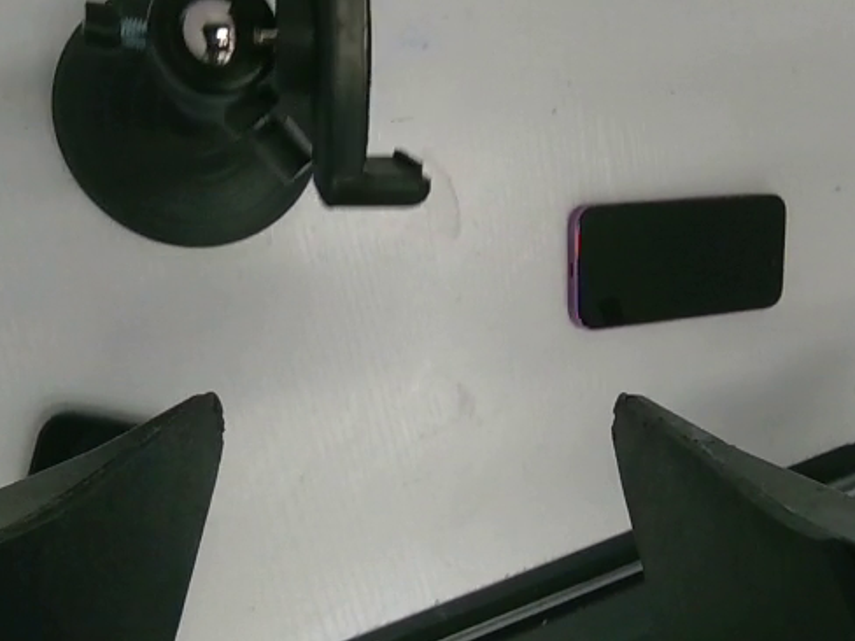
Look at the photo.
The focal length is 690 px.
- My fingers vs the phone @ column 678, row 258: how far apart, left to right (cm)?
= 14.9 right
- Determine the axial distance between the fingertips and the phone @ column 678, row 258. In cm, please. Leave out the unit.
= 20.3
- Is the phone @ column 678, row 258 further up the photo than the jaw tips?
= yes
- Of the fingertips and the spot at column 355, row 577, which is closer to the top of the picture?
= the fingertips
